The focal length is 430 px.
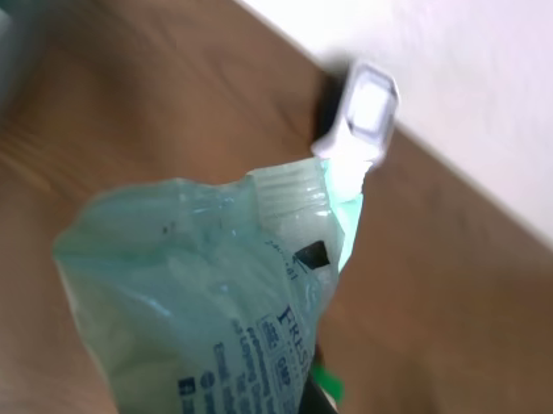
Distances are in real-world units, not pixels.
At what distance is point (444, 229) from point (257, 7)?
18.83 inches

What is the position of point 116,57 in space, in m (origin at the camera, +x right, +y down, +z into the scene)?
(-0.178, -0.167, 0.455)

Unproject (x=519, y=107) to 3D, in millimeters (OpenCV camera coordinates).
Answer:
(330, -138, 627)

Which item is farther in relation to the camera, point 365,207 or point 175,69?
point 365,207

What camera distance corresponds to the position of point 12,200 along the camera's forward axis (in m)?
0.372

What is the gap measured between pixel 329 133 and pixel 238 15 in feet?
0.654

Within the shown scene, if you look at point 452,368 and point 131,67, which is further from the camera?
point 452,368

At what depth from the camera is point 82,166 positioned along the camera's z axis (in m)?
0.417

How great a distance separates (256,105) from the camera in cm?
56.1

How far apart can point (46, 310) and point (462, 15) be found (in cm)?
54.6

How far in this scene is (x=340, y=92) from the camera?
0.662 metres

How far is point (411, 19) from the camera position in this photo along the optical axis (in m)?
0.528

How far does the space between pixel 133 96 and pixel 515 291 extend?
2.594 feet

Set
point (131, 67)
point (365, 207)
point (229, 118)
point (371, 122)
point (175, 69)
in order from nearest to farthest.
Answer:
point (131, 67)
point (175, 69)
point (229, 118)
point (371, 122)
point (365, 207)

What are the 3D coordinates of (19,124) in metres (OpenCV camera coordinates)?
(-0.250, -0.081, 0.385)

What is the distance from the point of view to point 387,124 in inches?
23.51

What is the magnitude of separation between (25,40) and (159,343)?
17.70 inches

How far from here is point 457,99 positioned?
0.640 metres

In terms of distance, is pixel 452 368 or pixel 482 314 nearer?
pixel 452 368

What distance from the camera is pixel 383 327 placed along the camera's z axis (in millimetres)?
645

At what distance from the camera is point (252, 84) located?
0.562 meters

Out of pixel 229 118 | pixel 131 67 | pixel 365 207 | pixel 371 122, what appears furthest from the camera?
pixel 365 207

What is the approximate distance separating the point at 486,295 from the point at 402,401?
285 millimetres
